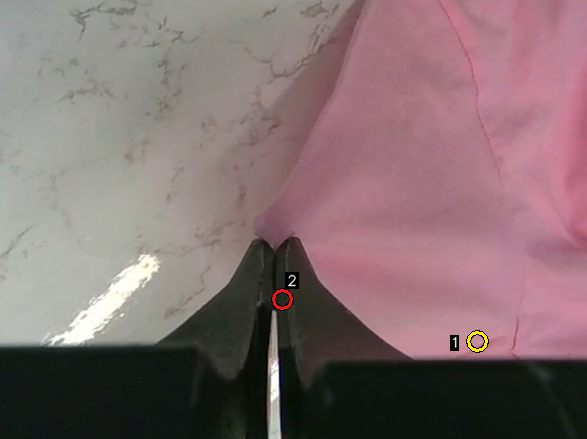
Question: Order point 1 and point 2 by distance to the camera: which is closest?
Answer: Point 2.

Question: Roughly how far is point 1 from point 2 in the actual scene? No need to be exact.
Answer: 23 centimeters.

